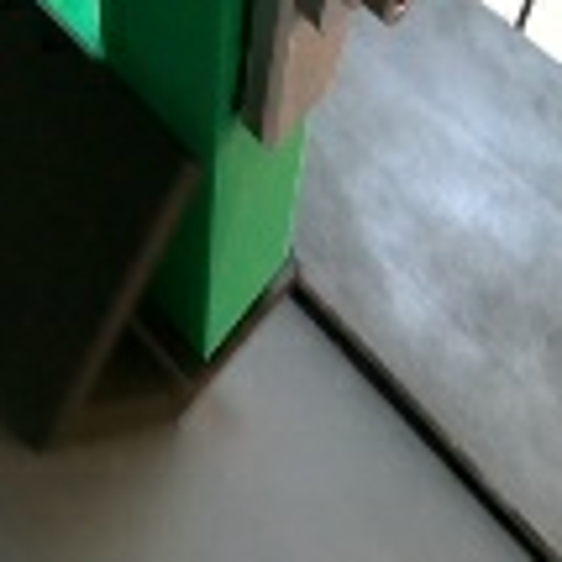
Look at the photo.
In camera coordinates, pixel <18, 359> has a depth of 5.9 inches.
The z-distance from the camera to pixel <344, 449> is 10.8 inches.
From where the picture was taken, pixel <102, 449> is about 6.4 inches away.
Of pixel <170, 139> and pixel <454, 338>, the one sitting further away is pixel <454, 338>.
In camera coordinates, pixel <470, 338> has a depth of 14.9 inches.
